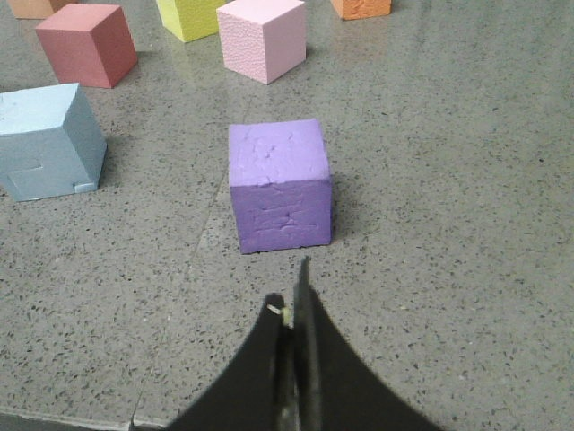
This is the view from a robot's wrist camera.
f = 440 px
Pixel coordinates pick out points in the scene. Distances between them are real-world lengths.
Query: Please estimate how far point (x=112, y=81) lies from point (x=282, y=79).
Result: 17.1cm
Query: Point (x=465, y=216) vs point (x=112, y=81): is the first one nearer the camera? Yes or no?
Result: yes
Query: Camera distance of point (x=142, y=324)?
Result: 25.5cm
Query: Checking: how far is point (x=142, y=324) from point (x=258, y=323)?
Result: 18.3cm
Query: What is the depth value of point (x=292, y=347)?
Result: 10.1cm
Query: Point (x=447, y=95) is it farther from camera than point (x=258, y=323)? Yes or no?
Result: yes
